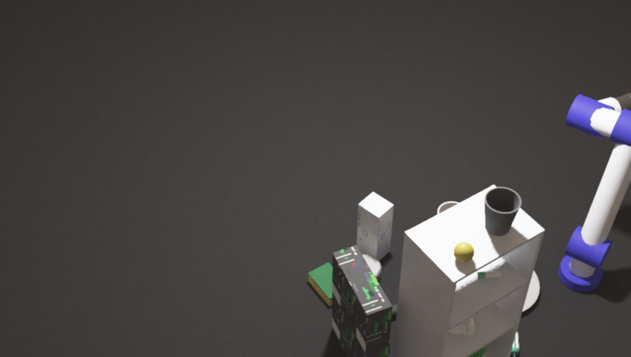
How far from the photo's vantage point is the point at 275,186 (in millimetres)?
2472

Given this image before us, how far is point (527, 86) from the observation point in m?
2.78

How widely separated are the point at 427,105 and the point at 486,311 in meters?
0.94

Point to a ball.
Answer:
(463, 252)

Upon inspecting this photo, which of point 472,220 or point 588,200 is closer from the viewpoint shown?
point 472,220

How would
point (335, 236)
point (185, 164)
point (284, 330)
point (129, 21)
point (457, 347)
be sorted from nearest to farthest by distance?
point (457, 347) → point (284, 330) → point (335, 236) → point (185, 164) → point (129, 21)

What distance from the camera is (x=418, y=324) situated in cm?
182.0

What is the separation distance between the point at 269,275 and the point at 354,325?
15.64 inches

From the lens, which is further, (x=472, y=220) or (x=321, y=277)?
(x=321, y=277)

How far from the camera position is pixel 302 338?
6.901ft

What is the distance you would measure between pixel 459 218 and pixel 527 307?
541 mm

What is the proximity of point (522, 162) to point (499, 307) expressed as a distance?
27.56 inches

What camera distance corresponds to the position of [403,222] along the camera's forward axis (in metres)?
2.37

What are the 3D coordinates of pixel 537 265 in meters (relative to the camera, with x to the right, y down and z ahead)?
(0.589, 0.230, 2.257)

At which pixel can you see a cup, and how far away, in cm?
(503, 205), 169.6 cm

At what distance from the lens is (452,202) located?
226.3 cm

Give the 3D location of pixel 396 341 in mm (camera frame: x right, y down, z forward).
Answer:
(186, 377, 1961)

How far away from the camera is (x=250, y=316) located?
7.055ft

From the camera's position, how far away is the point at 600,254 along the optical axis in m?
2.10
